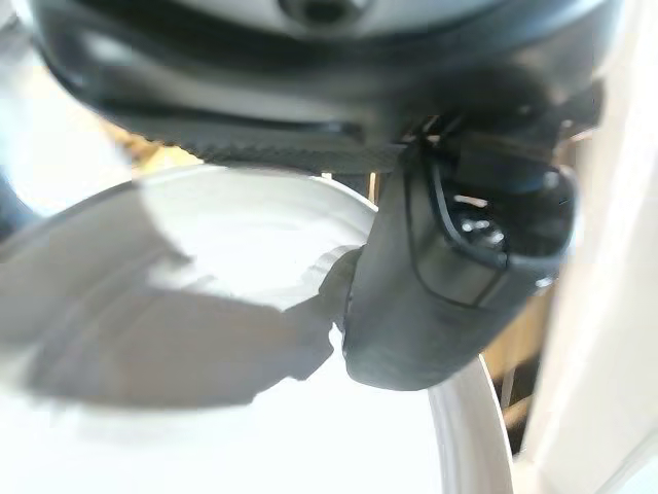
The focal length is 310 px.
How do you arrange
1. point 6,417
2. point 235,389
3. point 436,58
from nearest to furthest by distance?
point 436,58
point 6,417
point 235,389

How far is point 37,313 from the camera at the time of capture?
0.239 ft

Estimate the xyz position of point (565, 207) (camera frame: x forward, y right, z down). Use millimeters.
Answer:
(46, 33, -8)

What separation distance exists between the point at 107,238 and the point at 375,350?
0.245 ft

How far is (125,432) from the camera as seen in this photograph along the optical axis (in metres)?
0.09

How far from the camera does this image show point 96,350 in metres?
0.08

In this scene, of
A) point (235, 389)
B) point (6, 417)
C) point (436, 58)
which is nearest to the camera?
point (436, 58)

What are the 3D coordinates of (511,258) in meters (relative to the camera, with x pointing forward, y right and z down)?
(0.042, 0.023, 0.000)

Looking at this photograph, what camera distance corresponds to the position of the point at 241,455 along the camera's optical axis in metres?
0.10

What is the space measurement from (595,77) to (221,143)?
0.201 feet

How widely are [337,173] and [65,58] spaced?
6.5cm

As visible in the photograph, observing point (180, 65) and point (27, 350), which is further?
point (27, 350)

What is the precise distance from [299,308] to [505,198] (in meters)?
0.09

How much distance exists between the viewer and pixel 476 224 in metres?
0.04

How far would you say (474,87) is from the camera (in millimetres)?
41

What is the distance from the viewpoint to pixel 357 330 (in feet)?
0.27

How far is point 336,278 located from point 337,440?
6.2 cm

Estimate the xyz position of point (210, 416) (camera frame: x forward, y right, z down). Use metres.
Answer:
(0.103, -0.044, 0.051)

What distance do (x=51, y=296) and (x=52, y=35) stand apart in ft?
0.20

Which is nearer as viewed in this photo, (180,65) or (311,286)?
(180,65)

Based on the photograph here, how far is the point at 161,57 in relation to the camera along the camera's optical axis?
0.142 ft

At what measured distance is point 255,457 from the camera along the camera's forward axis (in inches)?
4.14

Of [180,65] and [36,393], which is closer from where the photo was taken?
[180,65]
